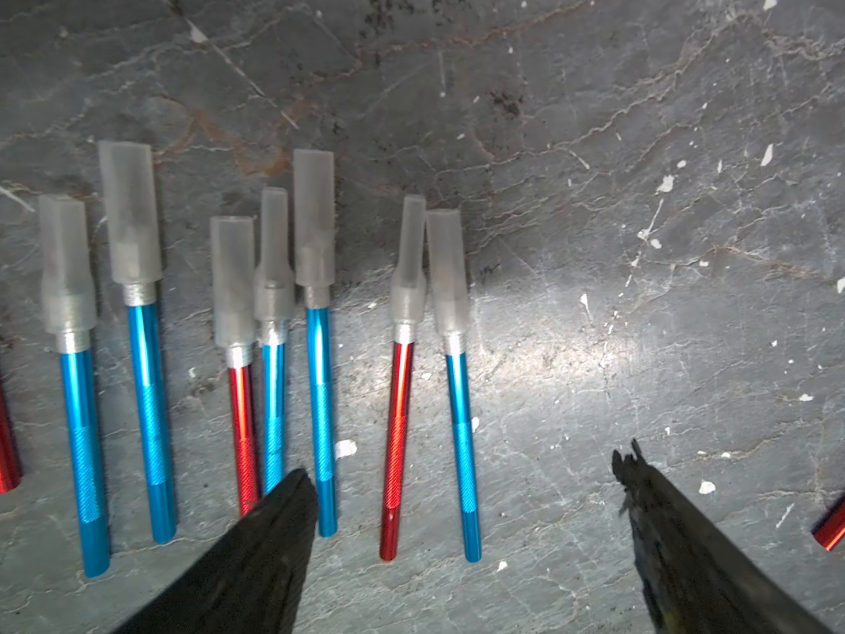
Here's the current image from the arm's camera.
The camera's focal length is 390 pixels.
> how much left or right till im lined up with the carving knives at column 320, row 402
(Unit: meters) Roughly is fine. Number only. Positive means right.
-0.06
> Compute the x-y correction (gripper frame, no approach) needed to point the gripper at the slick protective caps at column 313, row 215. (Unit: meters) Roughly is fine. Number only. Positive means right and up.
(-0.05, 0.05)
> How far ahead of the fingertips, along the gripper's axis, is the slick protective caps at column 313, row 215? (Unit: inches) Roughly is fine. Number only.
2
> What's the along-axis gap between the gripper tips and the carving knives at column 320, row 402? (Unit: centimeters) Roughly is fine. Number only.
4
